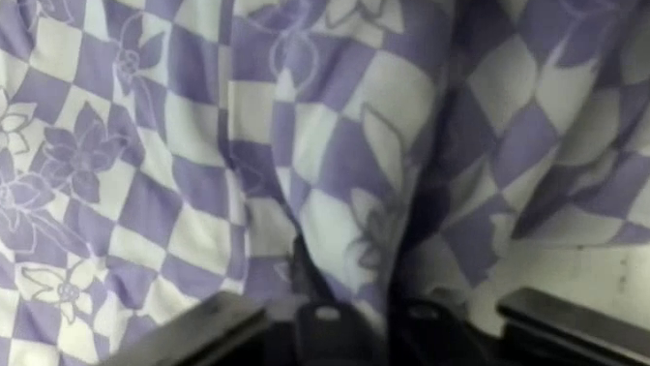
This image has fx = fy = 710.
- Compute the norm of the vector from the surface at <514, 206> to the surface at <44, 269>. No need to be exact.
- approximately 6 inches
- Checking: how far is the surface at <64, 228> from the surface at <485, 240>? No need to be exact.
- approximately 5 inches
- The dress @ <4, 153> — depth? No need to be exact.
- approximately 9 inches
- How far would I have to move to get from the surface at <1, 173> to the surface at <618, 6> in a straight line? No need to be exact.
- approximately 7 inches
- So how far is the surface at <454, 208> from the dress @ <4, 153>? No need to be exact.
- approximately 6 inches
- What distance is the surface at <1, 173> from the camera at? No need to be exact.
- approximately 9 inches
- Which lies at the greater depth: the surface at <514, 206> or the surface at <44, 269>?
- the surface at <44, 269>
